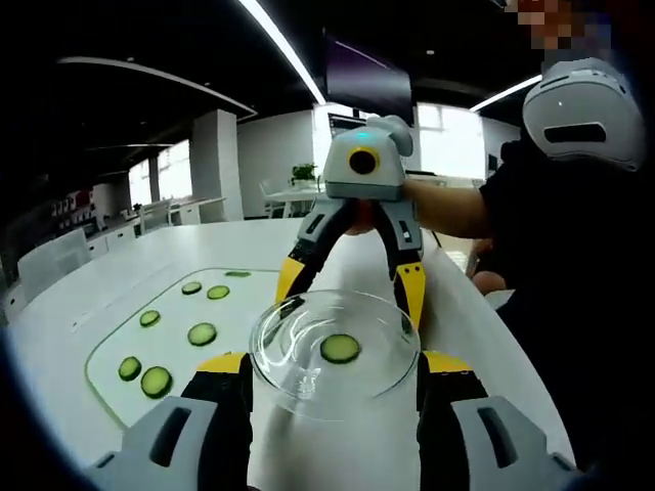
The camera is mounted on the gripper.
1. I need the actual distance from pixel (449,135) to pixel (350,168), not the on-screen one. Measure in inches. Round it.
Somewhere around 197 inches.
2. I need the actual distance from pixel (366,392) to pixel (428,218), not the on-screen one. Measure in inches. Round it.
Somewhere around 11 inches.
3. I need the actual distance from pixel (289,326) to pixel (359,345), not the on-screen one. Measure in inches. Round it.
Somewhere around 2 inches.
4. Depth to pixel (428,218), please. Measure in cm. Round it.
Pixel (428,218) sits about 30 centimetres away.
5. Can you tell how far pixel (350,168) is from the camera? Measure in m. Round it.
The depth is 0.18 metres.
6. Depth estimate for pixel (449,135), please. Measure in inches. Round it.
Around 148 inches.
